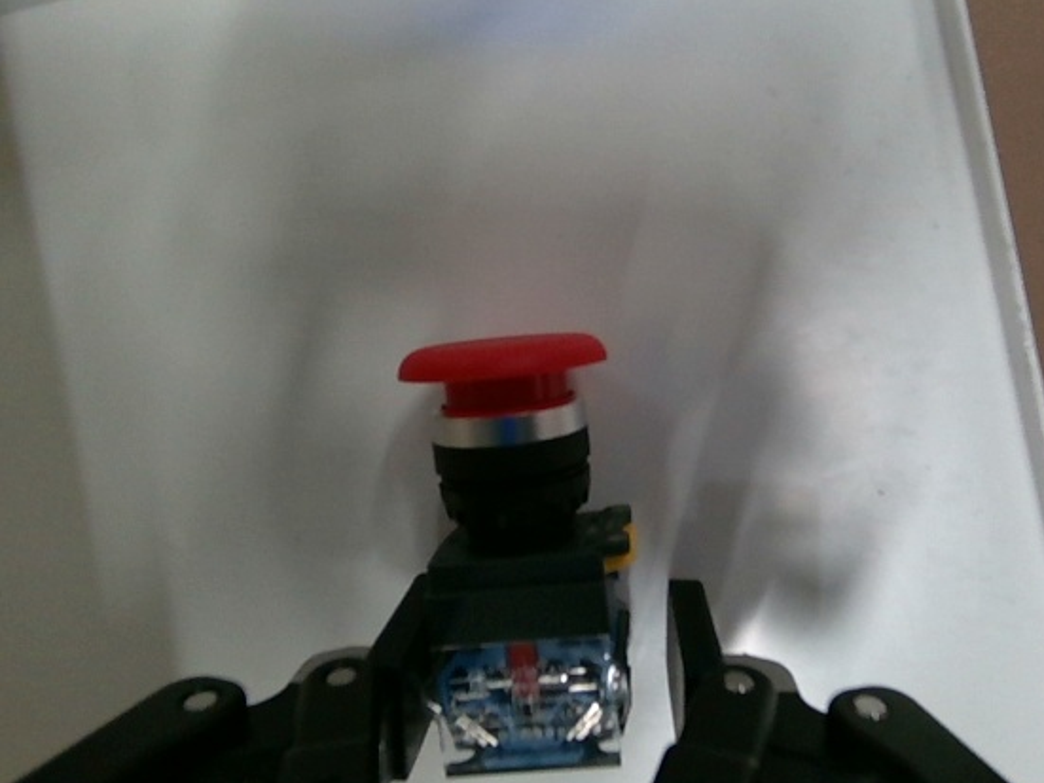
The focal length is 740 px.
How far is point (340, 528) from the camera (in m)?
0.168
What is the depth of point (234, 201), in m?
0.169
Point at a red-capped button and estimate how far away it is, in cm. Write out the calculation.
Position in the image: (506, 376)
Edge pixels: (499, 337), (506, 414)
Apparent span = √((506 - 499)² + (414 - 337)²) = 77 px
Real span ≈ 1.4 cm
Distance from the camera = focal length · real span / apparent span = 740 · 1.4 / 77 = 13.5 cm
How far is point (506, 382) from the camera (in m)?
0.136
